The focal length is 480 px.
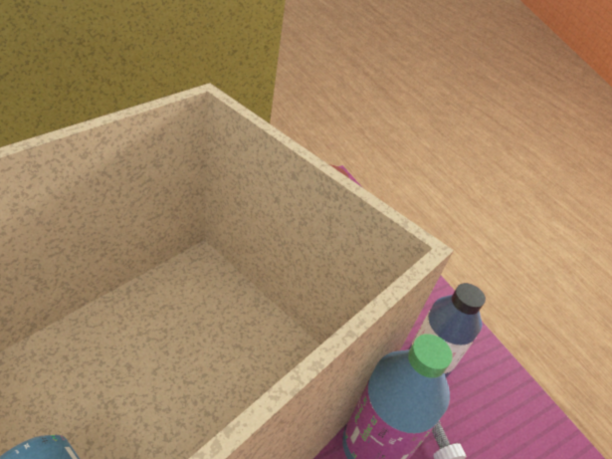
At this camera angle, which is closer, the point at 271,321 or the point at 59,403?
the point at 59,403

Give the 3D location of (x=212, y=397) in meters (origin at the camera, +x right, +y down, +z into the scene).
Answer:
(-0.094, 0.169, 0.488)

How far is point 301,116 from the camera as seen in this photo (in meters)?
2.545

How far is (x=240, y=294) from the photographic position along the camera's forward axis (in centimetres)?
58.6

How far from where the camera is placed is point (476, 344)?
1.940ft

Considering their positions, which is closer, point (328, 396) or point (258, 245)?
point (328, 396)

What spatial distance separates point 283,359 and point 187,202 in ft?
0.693

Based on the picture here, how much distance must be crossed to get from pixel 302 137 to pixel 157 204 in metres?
1.927

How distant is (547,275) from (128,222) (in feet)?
6.169

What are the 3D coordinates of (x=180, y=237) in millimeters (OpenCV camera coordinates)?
(-155, 10, 597)

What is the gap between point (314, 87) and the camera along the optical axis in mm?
2804

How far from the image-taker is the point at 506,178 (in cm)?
243.4

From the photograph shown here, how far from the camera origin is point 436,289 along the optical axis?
64.7cm

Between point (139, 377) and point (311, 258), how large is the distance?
0.212m

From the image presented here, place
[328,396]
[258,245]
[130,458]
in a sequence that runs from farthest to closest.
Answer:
[258,245]
[130,458]
[328,396]

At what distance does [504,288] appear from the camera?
188.1 centimetres

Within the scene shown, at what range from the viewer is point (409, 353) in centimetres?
37.1

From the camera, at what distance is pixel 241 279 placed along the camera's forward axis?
60.2cm

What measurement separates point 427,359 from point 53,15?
27.83 inches

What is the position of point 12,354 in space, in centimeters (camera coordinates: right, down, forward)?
(-29.5, 12.6, 48.7)

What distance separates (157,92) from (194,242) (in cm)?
37.9

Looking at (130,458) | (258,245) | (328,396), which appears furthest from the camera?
(258,245)
